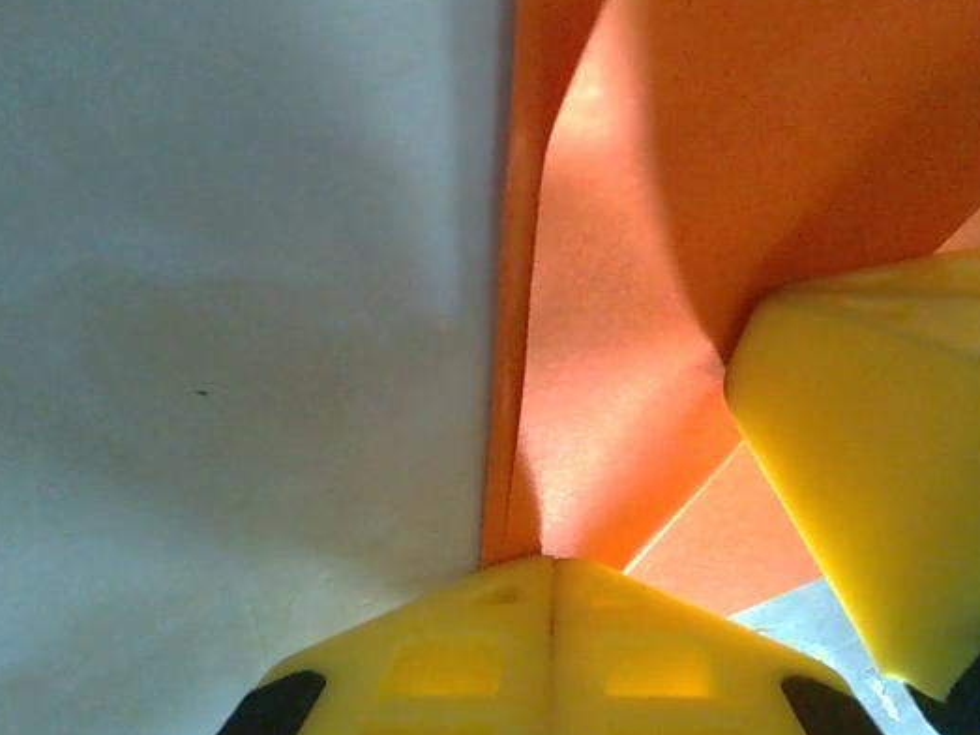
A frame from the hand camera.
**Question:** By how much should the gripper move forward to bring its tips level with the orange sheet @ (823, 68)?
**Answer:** 10 mm

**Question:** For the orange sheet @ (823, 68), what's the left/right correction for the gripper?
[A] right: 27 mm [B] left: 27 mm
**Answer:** A

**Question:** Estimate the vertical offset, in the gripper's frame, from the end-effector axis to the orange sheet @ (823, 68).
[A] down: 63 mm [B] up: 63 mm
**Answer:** B

